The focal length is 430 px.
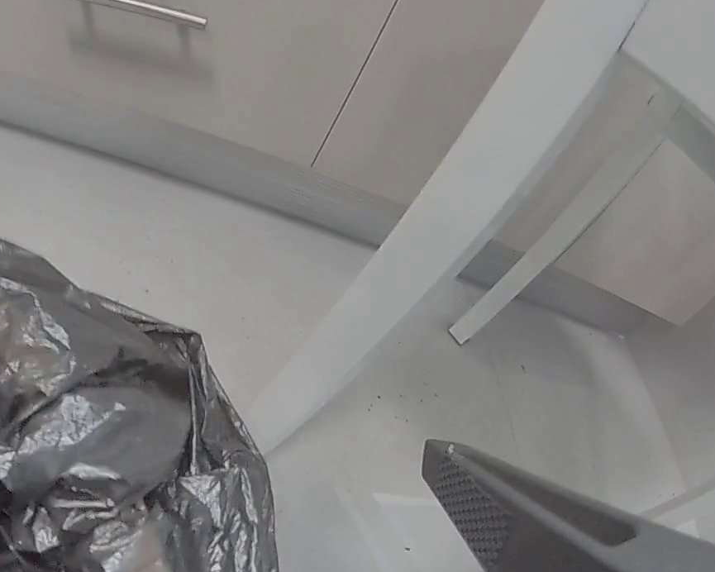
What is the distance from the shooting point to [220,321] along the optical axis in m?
0.409

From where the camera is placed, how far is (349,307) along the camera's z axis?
0.188 meters

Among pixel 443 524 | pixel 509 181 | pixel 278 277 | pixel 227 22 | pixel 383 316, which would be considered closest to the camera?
pixel 509 181

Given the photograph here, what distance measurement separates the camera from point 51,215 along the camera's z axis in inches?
14.32

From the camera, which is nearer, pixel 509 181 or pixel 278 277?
pixel 509 181

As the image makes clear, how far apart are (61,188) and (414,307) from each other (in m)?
0.428

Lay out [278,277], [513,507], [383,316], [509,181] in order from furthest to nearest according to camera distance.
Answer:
[278,277]
[383,316]
[509,181]
[513,507]

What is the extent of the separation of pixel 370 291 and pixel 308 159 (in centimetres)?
30.9

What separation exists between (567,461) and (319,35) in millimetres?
594

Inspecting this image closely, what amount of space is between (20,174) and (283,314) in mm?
346

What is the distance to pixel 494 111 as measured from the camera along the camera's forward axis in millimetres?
132

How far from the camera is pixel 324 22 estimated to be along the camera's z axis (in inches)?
13.54

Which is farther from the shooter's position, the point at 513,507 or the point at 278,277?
the point at 278,277

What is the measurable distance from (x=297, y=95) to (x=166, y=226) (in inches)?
8.18

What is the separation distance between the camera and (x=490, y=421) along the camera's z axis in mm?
530

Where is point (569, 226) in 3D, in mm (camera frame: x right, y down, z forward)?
(232, -58, 463)

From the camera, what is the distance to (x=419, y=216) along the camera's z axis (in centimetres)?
15.9

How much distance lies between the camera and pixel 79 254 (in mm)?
359

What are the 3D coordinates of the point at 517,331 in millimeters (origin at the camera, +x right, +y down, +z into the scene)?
(254, 73, 693)

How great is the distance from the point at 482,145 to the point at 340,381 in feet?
0.413

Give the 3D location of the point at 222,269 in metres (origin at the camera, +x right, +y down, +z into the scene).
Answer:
(-0.145, -0.016, 0.451)

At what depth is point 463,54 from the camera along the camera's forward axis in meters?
0.385

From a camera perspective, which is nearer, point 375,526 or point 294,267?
point 375,526
